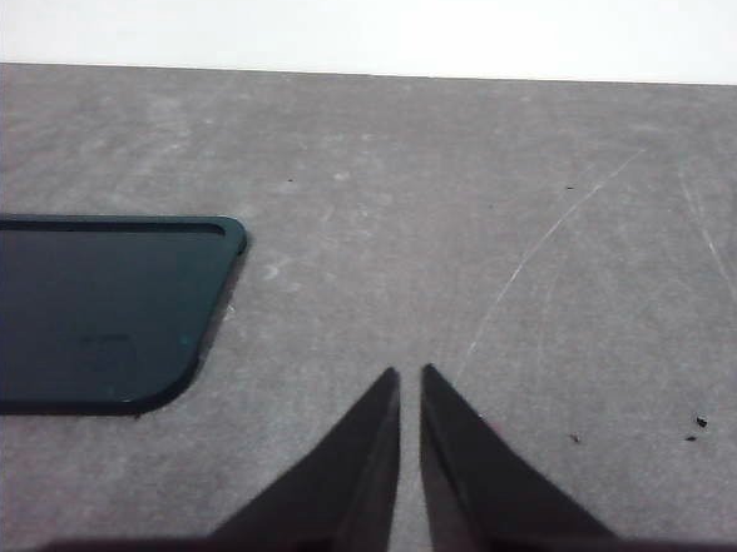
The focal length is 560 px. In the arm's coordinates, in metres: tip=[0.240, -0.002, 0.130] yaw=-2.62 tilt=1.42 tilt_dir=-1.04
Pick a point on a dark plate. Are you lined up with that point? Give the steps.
Dark plate: at (102, 314)
Spot straight below the gripper: below the image
Offset right in the image ≈ -0.165 m
Offset up in the image ≈ 0.155 m
Image right, in the arm's axes = (cos(yaw), sin(yaw)) = (cos(-2.62), sin(-2.62)) = (-0.867, -0.498)
Image up, in the arm's axes = (-sin(yaw), cos(yaw)) = (0.498, -0.867)
Move = offset right * image right + offset up * image up = -0.165 * (-0.867, -0.498) + 0.155 * (0.498, -0.867) = (0.220, -0.052) m
Goal = tip + move = (0.240, -0.002) + (0.220, -0.052) = (0.460, -0.054) m
Length of the move = sqrt(0.220^2 + (-0.052)^2) = 0.226 m
Lined up (within 0.02 m)? 0.226 >= 0.02, so no
